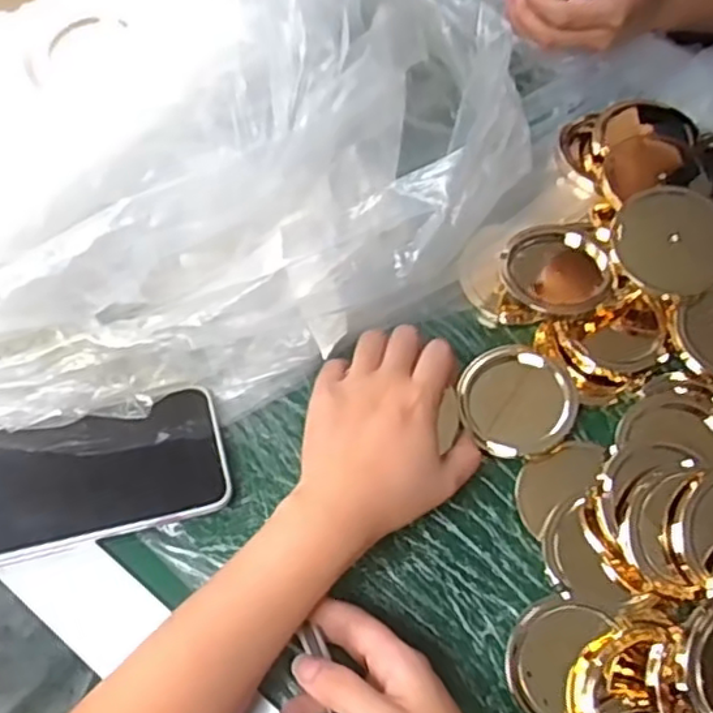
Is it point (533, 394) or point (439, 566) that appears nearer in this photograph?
point (439, 566)

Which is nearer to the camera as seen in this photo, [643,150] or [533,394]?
[533,394]

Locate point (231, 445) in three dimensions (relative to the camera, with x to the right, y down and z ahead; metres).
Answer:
(-0.075, 0.055, 0.467)

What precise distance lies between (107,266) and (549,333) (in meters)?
0.26

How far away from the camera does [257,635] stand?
35.8 cm

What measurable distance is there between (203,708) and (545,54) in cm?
51.3

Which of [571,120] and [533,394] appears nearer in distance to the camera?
[533,394]

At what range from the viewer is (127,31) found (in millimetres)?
483

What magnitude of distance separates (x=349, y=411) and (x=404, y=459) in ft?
0.14

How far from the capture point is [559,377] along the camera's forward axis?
475 millimetres

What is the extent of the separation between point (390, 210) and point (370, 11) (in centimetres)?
15.0

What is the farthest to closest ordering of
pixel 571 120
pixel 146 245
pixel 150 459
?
1. pixel 571 120
2. pixel 150 459
3. pixel 146 245

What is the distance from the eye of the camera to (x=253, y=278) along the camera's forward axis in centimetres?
41.1

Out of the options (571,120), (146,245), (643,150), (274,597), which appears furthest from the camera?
(643,150)

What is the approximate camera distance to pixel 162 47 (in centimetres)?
47.6

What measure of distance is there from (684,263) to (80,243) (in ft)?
1.14

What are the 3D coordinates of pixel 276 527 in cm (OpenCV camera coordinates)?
(-4.0, 8.7, 38.4)

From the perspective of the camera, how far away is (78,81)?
47.9 centimetres

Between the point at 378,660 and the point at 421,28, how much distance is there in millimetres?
369

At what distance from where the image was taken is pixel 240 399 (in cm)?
47.8

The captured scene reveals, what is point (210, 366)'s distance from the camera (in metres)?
0.45

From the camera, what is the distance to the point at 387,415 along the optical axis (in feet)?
1.34

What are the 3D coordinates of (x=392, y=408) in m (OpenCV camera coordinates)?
(0.020, 0.029, 0.410)
